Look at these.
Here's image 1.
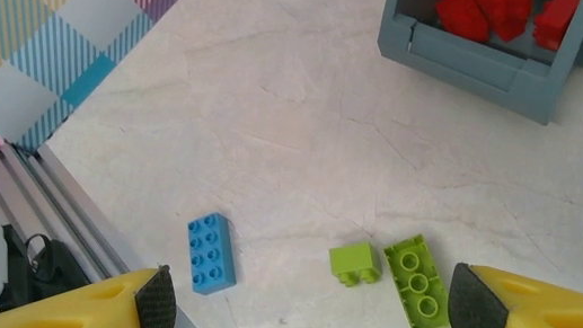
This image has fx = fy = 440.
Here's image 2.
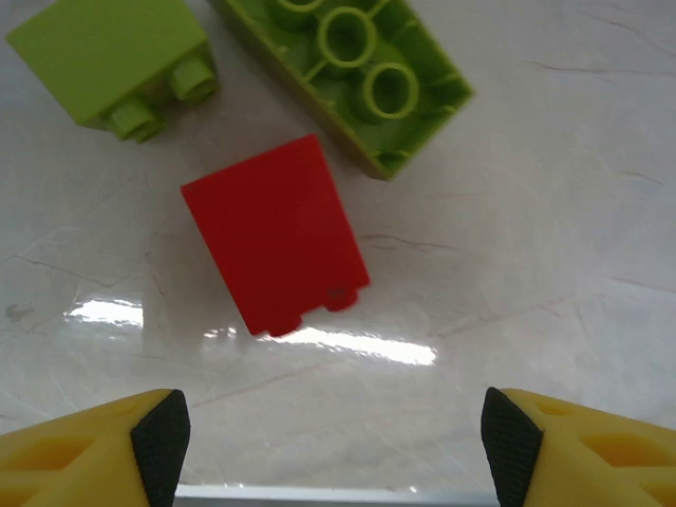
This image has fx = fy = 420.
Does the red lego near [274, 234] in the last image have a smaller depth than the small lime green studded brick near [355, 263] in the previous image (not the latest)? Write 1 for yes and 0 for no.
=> 1
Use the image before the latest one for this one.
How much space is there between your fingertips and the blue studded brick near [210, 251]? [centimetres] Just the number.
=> 31.0
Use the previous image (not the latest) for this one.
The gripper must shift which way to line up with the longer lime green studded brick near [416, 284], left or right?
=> right
